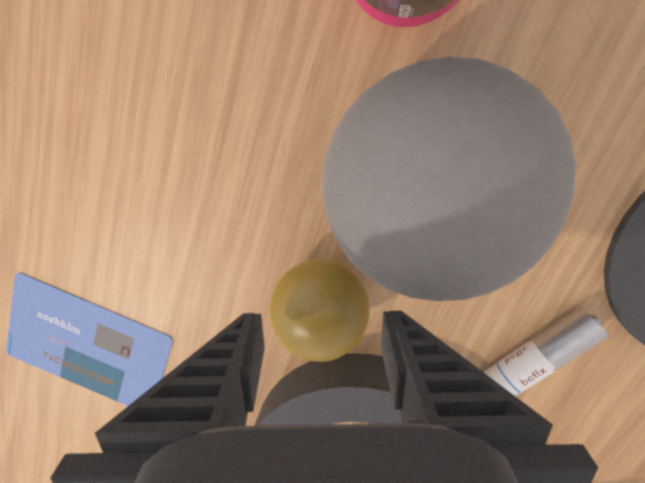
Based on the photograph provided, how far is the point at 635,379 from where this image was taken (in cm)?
16.5

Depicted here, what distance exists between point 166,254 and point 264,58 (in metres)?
0.096

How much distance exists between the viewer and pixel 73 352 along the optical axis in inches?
7.96

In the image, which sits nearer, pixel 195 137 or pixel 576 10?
pixel 576 10

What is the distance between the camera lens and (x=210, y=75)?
5.90 inches

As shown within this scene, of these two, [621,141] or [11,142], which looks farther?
[11,142]

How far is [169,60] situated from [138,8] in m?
0.021

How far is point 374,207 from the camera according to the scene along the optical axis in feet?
0.300

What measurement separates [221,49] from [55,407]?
21.5 centimetres

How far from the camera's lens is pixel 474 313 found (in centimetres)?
16.6

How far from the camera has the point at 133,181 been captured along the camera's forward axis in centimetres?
16.8

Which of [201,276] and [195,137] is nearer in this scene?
[195,137]

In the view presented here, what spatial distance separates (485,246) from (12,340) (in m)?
0.241

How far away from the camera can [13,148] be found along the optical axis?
0.561 feet

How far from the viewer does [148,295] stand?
18.6cm

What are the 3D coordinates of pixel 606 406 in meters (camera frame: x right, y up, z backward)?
(0.127, -0.074, -0.171)

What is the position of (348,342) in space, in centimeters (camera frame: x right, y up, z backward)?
(1.0, -3.7, -13.9)

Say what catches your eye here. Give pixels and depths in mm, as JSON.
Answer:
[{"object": "battery", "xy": [548, 351], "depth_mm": 153}, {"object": "ball", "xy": [448, 179], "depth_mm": 83}, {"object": "card", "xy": [84, 342], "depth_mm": 199}]
